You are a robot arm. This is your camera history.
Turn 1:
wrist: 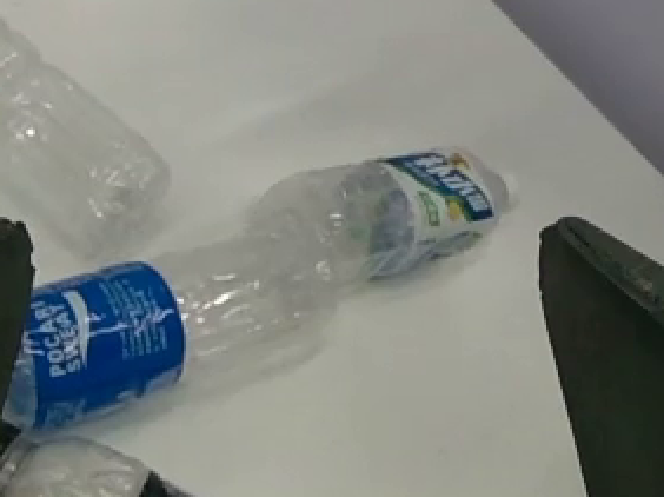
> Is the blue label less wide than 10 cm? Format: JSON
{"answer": true}
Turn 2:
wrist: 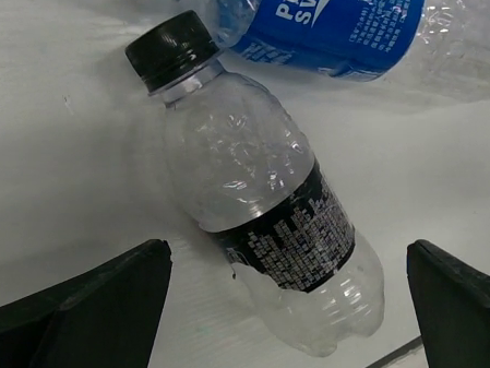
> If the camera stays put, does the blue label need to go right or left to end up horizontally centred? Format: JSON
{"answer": "left"}
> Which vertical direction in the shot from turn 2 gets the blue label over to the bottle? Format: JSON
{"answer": "down"}
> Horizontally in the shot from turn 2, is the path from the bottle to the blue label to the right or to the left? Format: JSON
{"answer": "right"}
